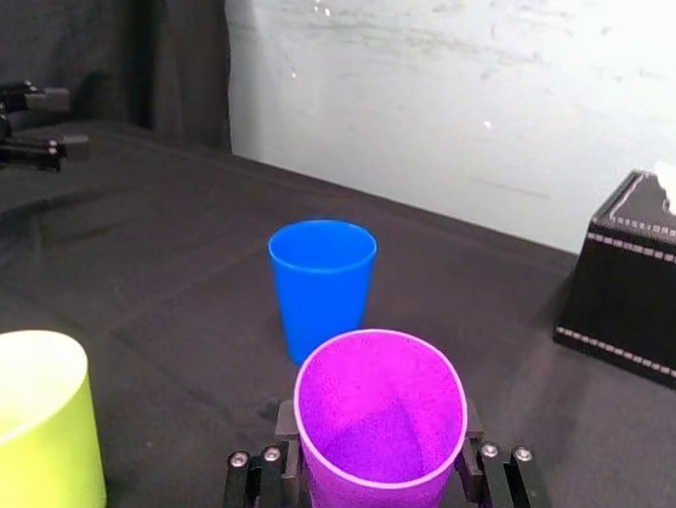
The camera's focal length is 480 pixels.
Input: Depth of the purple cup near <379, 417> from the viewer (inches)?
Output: 7.4
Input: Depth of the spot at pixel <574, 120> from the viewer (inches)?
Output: 25.0
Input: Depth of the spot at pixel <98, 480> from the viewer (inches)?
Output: 8.1
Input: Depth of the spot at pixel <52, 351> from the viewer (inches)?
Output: 7.9
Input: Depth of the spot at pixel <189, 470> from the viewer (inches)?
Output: 9.3
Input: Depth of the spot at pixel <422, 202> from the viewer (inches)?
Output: 32.9
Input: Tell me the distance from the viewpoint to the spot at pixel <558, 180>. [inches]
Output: 26.5
